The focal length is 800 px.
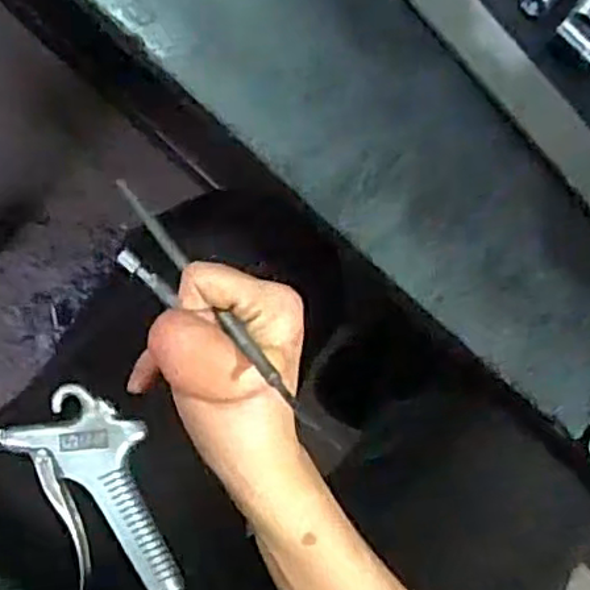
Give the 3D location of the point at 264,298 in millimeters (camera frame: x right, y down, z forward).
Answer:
(-14, 2, 348)

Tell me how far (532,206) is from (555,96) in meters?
0.049

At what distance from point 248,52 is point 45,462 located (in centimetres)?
23.5

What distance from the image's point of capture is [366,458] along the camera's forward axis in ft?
1.423

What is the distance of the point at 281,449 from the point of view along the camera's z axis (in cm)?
34.9

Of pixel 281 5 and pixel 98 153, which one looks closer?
pixel 281 5

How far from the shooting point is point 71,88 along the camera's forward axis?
89.6 centimetres

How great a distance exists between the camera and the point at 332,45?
0.373 metres

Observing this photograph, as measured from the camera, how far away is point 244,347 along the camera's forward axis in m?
0.333

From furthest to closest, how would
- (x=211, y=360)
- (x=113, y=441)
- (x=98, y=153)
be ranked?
(x=98, y=153) → (x=113, y=441) → (x=211, y=360)

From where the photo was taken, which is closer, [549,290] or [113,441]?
[549,290]

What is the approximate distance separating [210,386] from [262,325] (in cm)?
3.6

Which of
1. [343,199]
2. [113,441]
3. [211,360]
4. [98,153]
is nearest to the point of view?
[211,360]

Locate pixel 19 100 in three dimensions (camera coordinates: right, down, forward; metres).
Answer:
(-0.312, -0.218, 0.899)

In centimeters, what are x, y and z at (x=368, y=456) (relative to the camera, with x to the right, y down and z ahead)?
(3.9, 8.9, 43.4)

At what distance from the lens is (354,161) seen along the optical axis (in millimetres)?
365

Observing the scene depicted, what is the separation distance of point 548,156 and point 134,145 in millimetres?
605

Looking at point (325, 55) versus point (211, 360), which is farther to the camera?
point (325, 55)

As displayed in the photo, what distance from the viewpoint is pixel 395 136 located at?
370 millimetres

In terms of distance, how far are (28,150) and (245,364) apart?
670 millimetres

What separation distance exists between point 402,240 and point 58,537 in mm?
237

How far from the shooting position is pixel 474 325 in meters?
0.366

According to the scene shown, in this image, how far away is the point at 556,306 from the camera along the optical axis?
37.0 cm
